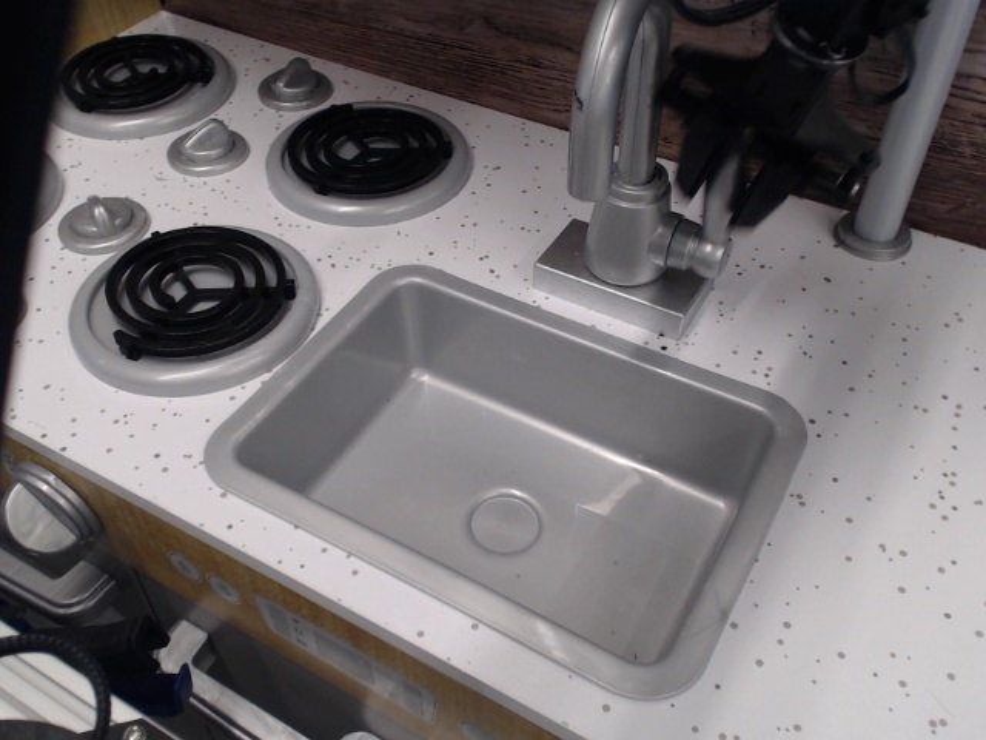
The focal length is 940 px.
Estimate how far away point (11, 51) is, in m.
0.122
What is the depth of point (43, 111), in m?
0.129
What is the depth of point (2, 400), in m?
0.148
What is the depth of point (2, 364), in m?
0.145
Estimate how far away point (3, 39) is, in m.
0.120
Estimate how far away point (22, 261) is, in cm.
13.8
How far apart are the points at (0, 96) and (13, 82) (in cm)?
0.2
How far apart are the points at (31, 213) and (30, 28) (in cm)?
2.7
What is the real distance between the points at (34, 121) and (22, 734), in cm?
19.7
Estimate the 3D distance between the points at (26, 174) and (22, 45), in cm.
1.8
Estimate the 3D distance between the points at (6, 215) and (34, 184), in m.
0.006
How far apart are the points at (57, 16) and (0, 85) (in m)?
0.012
